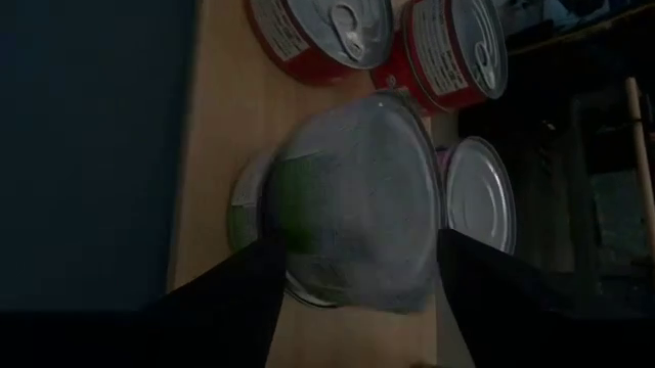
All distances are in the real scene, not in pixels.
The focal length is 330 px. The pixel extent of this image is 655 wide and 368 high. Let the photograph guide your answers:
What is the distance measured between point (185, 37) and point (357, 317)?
0.660 feet

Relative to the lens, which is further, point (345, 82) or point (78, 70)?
point (345, 82)

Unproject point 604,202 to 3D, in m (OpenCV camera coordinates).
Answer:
(1.721, 0.107, 2.057)

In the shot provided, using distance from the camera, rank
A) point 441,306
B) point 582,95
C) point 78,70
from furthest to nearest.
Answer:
1. point 582,95
2. point 441,306
3. point 78,70

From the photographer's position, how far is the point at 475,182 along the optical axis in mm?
198

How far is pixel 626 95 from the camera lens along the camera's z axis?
1.811 m

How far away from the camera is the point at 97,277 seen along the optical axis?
0.157 m

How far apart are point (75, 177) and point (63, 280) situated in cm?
4.8

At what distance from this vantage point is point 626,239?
6.449 feet

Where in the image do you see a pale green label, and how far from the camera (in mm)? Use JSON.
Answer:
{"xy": [299, 204], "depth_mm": 112}

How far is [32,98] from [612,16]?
240.4cm

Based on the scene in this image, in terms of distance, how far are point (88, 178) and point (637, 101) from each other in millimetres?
2467

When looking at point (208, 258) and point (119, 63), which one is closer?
point (208, 258)

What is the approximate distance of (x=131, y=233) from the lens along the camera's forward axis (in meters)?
0.169

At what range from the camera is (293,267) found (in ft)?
0.381

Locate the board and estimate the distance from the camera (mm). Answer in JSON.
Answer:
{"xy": [210, 153], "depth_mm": 155}

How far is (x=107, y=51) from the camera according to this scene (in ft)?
0.564

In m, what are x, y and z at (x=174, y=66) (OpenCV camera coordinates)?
(-0.090, -0.070, 0.193)

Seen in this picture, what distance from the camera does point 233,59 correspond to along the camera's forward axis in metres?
0.169
